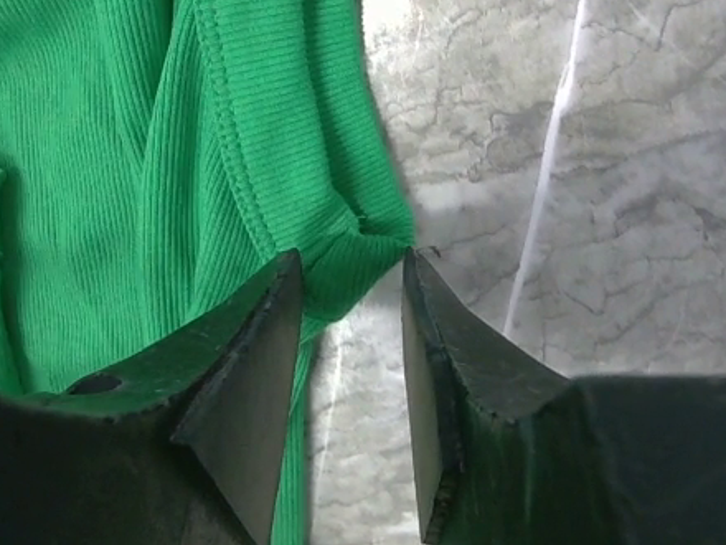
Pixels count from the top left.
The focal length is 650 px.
Which way should I jog the tool to line it up with the green cloth at [101, 101], left or right?
(A) right
(B) left
-> B
The green cloth at [101, 101] — how far ahead of the fingertips along the approach axis?
(A) 330 mm
(B) 82 mm
(C) 165 mm
(D) 41 mm
-> D
